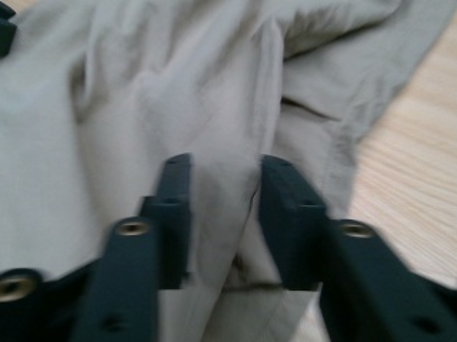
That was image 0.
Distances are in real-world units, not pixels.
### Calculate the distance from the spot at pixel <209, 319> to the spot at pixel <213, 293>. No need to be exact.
around 1cm

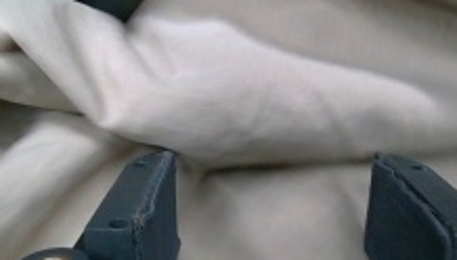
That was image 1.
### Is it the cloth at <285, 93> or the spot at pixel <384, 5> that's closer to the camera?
the cloth at <285, 93>

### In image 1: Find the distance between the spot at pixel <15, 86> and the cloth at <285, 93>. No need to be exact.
around 8cm

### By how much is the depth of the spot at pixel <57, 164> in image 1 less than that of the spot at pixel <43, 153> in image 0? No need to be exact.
2cm

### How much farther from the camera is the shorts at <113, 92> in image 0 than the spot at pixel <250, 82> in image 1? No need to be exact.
5cm

